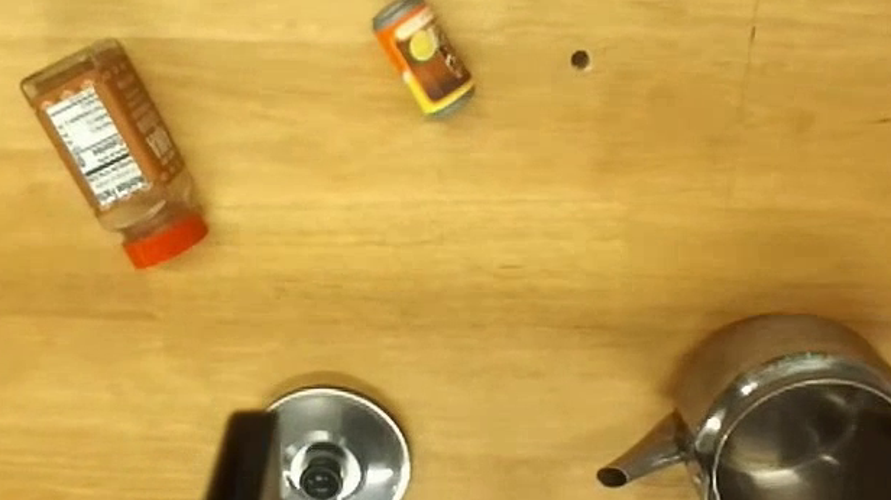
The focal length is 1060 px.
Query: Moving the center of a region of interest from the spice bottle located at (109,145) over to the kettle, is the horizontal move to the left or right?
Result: right
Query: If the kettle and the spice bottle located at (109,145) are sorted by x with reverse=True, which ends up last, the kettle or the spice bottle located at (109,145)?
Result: the spice bottle
